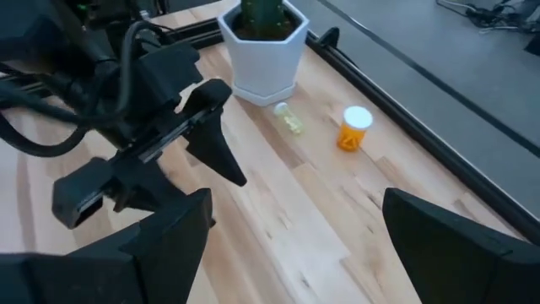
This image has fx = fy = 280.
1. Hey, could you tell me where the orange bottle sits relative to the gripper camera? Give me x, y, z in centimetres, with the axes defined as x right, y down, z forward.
(12.5, -4.6, 41.5)
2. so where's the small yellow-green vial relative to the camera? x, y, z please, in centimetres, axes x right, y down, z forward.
(1.7, -7.1, 50.6)
